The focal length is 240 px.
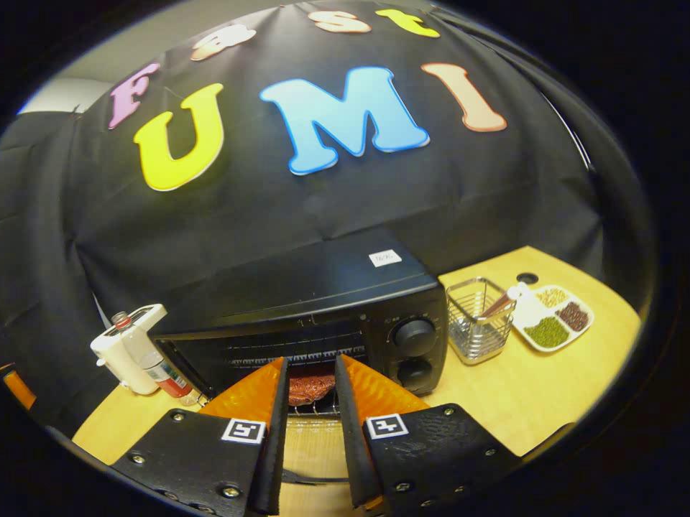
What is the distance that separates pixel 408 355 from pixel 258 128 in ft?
1.836

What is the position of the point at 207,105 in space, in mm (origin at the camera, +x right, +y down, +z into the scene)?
(-325, -458, 390)

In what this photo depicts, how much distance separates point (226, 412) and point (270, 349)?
0.274 meters

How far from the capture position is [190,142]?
417 millimetres

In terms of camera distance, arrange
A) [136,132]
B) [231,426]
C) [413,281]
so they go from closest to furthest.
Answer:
[231,426], [413,281], [136,132]

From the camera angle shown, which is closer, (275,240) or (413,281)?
(413,281)

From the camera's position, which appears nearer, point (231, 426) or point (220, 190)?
point (231, 426)

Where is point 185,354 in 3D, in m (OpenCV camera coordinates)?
(-0.196, 0.140, 0.219)

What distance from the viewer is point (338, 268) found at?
0.254 metres

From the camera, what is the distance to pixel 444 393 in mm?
224

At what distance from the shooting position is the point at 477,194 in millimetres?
487

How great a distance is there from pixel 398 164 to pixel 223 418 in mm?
539

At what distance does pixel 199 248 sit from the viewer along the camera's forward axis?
50.3 cm

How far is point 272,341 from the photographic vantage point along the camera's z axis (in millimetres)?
328

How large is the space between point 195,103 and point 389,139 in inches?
20.21

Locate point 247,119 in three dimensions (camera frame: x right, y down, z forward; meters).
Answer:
(-0.211, -0.379, 0.421)

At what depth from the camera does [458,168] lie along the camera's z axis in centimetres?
47.1

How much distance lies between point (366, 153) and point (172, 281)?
2.084 feet

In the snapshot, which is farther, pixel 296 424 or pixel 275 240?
pixel 275 240

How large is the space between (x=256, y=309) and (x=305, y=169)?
0.383 meters

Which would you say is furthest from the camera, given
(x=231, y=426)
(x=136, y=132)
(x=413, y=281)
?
(x=136, y=132)

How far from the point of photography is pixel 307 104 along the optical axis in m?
0.421

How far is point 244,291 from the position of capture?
0.833ft
